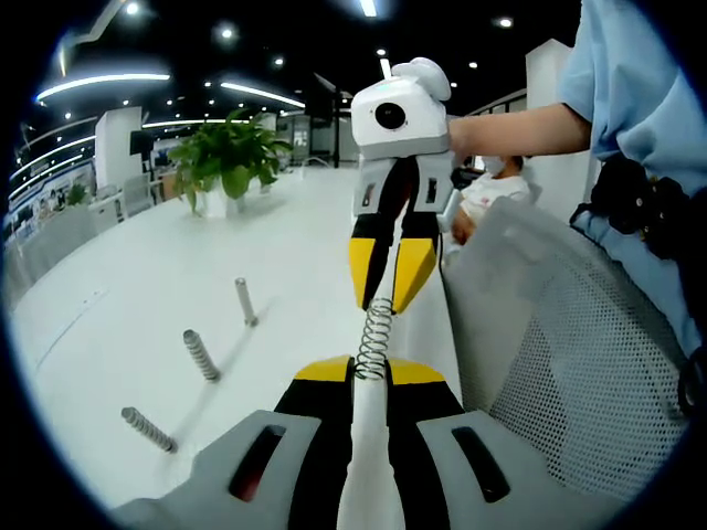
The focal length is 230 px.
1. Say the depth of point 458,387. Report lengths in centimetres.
18.1 centimetres
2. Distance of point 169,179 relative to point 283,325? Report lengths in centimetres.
448.5 centimetres
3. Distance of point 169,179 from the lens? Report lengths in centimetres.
289.2 centimetres
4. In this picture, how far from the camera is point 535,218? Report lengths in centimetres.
22.4 centimetres
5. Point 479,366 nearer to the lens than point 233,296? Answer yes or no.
Yes
